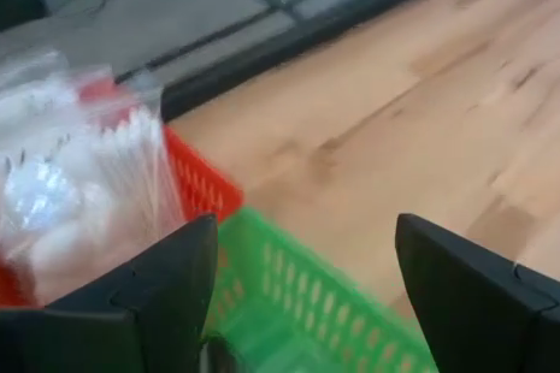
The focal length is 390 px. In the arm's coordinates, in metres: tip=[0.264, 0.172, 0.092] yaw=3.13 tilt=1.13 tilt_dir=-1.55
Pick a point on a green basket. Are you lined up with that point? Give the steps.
Green basket: pixel (298, 320)
Spot straight below the gripper: (317, 340)
Error right in the picture ≈ -0.008 m
Error up in the picture ≈ 0.011 m
Picture right, in the arm's axes = (cos(yaw), sin(yaw)) = (cos(3.13), sin(3.13)) = (-1.000, 0.012)
Picture up, in the arm's axes = (-sin(yaw), cos(yaw)) = (-0.012, -1.000)
Move = error right × picture right + error up × picture up = -0.008 × (-1.000, 0.012) + 0.011 × (-0.012, -1.000) = (0.008, -0.011) m
Goal = tip + move = (0.264, 0.172) + (0.008, -0.011) = (0.272, 0.161) m
Distance to move = √(0.008² + (-0.011)²) = 0.014 m
Lined up (within 0.02 m)? 0.014 < 0.02, so yes
